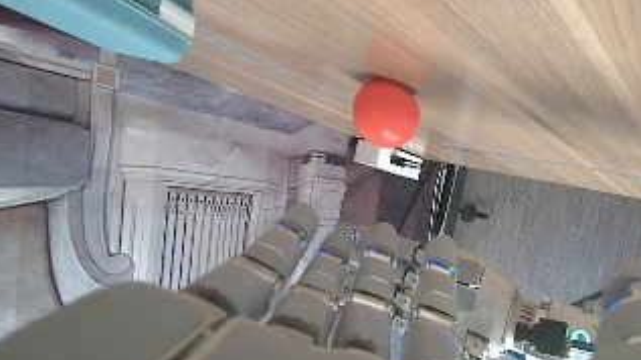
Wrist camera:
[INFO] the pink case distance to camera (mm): not found
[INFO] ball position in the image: <387, 110>
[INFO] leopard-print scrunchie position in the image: leopard-print scrunchie not visible
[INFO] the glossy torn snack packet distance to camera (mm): not in frame
